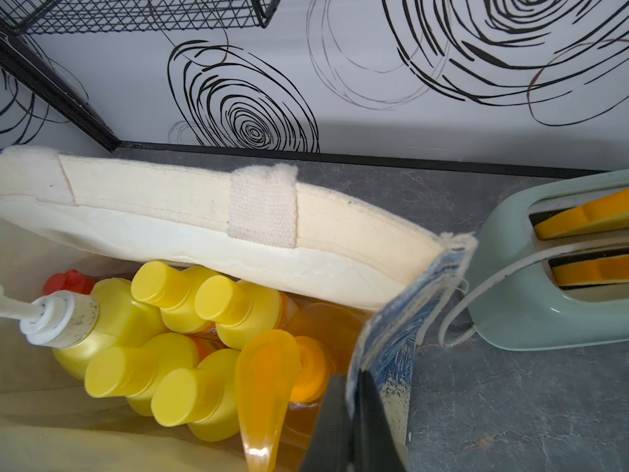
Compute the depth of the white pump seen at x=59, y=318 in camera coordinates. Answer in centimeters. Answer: Approximately 18.1 cm.
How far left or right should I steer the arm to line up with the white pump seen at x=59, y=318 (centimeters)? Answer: Maybe 20.0 cm left.
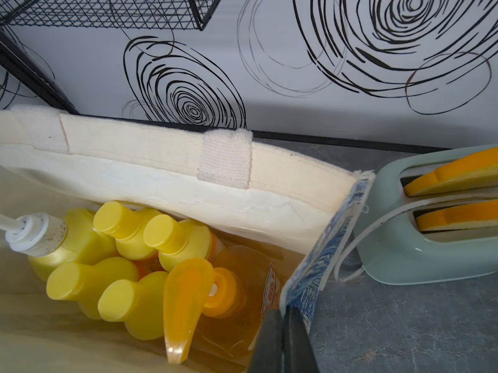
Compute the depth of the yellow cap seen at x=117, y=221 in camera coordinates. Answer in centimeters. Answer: Approximately 19.6 cm.
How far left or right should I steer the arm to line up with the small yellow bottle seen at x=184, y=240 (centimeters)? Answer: Maybe 9.0 cm left.
